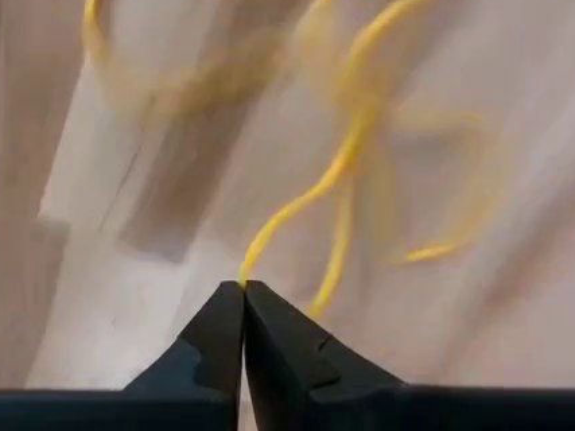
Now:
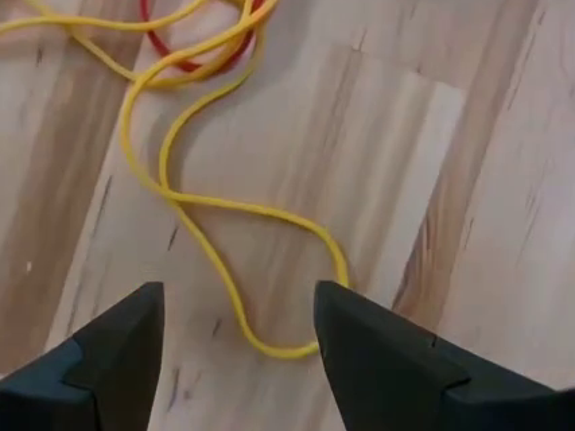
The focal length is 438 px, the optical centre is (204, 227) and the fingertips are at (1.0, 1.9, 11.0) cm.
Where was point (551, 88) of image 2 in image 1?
out of view
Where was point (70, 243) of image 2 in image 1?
[233, 139]
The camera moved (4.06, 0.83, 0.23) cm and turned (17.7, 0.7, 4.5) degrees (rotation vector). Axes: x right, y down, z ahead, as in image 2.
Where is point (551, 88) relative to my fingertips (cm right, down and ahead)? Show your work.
In image 1: out of view, so can't triangulate
Depth by eye ≈ 11.9 cm
Right of the camera ≈ 9.6 cm
Down from the camera ≈ -3.8 cm
Offset = (right, down, depth) - fingertips = (9.6, -3.8, 11.9) - (1.0, 1.9, 11.0) = (8.6, -5.7, 0.9) cm
Is that point where the fingertips would close? no
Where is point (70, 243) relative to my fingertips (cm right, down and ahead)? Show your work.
In image 1: (233, 139)
Lens distortion: small
Without the rotation = (233, 139) rotated by (-17.7, -0.7, -4.5) degrees = (226, 274)
Disparity in x = 226 - 70 = 156 px
Pixels from centre = 226 - 204 = 22 px
Depth = (focal length * move right - pixels from centre * move ahead) / disparity = (438 * 4.06 - 22 * 0.23) / 156 = (1778.28 - 5.06) / 156 = 1773.22 / 156 = 11.4 cm
Right of the camera = (x - centre x) * depth / focal length = (70 - 204) * 11.4 / 438 = -3.5 cm
Down from the camera = (y - centre y) * depth / focal length = (243 - 227) * 11.4 / 438 = 0.4 cm
Offset = (right, down, depth) - fingertips = (-3.5, 0.4, 11.4) - (1.0, 1.9, 11.0) = (-4.5, -1.5, 0.4) cm
Is that point where the fingertips would close? maybe
